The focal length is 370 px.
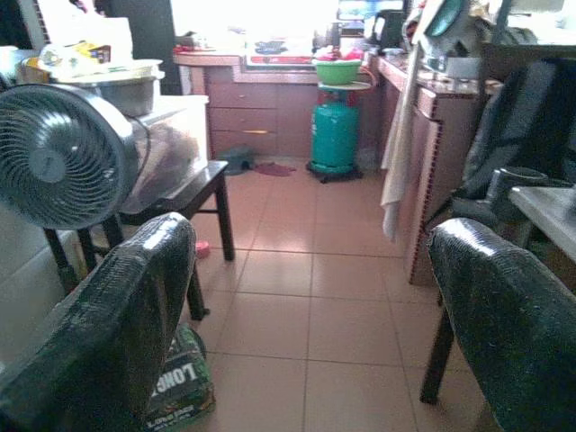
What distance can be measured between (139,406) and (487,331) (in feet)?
0.230

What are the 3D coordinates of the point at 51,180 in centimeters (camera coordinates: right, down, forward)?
(-39.8, -5.3, 61.4)

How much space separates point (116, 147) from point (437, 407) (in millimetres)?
957

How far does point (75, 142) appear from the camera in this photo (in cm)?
60.7

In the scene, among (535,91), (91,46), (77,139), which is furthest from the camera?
(91,46)

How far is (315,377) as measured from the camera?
39.75 inches

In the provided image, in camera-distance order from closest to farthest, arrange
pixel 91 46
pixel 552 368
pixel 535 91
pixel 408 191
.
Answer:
pixel 552 368 < pixel 535 91 < pixel 91 46 < pixel 408 191

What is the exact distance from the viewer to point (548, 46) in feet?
3.000

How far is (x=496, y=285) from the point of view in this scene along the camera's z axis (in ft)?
0.234

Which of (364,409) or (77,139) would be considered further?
(364,409)

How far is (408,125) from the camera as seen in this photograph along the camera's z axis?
4.120 feet

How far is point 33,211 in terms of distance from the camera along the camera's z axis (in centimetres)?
63.4

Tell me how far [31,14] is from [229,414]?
123.2 centimetres

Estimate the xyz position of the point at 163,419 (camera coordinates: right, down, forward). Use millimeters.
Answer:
(-288, 483, 844)

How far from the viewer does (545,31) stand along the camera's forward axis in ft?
3.321

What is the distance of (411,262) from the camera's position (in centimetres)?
131.0

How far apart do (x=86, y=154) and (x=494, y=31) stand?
101.6 centimetres

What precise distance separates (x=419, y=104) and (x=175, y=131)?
76.4 centimetres

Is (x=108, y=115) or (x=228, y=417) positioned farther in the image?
(x=228, y=417)

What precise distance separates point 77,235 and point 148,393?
1217 mm

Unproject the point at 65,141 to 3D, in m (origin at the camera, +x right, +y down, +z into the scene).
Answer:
(-0.369, -0.116, 0.604)

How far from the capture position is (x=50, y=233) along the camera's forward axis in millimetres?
1033

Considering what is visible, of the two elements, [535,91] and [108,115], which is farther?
[535,91]
